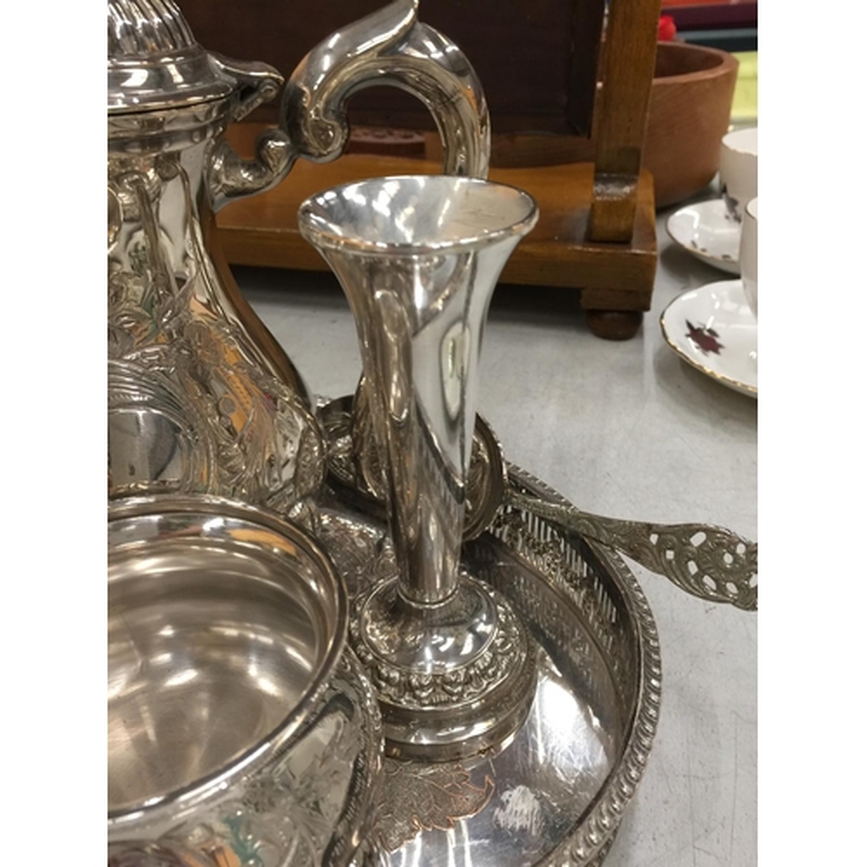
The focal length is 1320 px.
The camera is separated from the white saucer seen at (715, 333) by 65.1 centimetres.
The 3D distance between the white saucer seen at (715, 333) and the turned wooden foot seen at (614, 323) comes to 5.5 centimetres.
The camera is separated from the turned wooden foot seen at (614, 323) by 68.0 centimetres.
